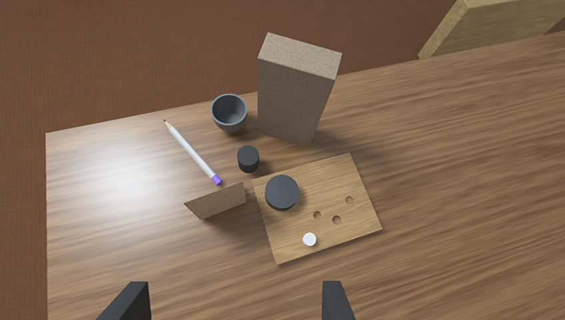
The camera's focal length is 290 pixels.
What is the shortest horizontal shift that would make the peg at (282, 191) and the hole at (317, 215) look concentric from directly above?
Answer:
~5.2 cm
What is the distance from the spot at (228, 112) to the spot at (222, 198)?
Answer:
~14.9 cm
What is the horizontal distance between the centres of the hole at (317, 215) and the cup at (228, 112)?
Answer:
~17.6 cm
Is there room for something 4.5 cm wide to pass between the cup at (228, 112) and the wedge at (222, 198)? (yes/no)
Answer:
yes
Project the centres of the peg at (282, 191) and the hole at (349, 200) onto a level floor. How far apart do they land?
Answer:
~8.8 cm
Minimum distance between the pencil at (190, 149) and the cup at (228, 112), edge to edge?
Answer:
~4.3 cm
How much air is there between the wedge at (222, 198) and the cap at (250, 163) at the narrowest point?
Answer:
~1.6 cm
